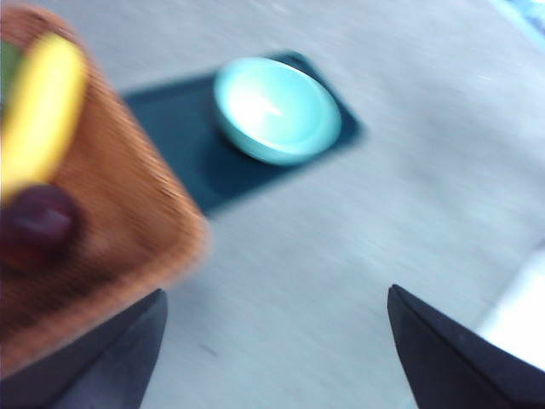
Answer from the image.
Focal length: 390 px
For the fingertips to be even with the plum @ <37, 225>, the arm must advance 12.8 cm.
Relative to the jaws, the side-to-side position of the basket @ <103, 247> is 14.6 cm left.
The along-axis distance from the fingertips to the basket @ <103, 247> works out to 18.2 cm.
To line up with the plum @ <37, 225>, the gripper must shift left.
